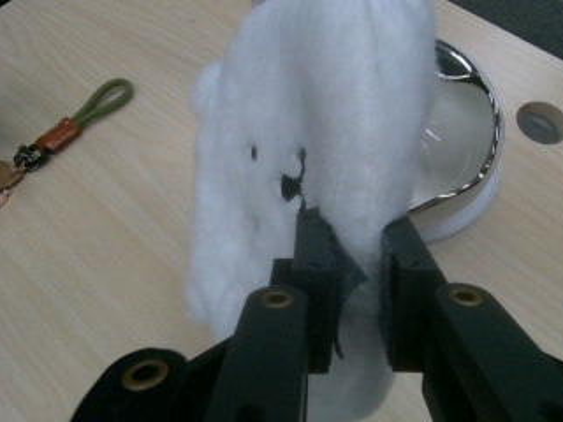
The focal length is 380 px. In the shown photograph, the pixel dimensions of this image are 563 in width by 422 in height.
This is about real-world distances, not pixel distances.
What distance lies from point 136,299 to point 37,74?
0.907 ft

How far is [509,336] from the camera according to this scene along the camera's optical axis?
5.7 centimetres

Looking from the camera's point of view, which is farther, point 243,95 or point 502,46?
point 502,46

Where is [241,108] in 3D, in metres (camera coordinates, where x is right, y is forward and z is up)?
(-0.014, 0.140, 0.037)

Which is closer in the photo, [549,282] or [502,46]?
[549,282]

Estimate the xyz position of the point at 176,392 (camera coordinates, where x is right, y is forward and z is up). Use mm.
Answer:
(-15, 56, -26)

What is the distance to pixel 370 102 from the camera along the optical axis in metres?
0.082

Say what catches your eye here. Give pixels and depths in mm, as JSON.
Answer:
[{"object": "white plush toy", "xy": [321, 132], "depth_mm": 92}]

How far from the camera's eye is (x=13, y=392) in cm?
29.6

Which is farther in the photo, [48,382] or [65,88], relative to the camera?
[65,88]

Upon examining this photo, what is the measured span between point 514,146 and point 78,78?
1.437 feet

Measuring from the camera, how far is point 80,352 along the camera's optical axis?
0.302 meters

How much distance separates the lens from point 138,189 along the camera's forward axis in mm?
353

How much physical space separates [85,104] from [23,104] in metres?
0.069

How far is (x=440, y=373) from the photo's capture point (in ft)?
0.223

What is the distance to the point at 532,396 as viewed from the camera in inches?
1.82

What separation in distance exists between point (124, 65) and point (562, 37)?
1.437m

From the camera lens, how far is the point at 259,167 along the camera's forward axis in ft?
0.442
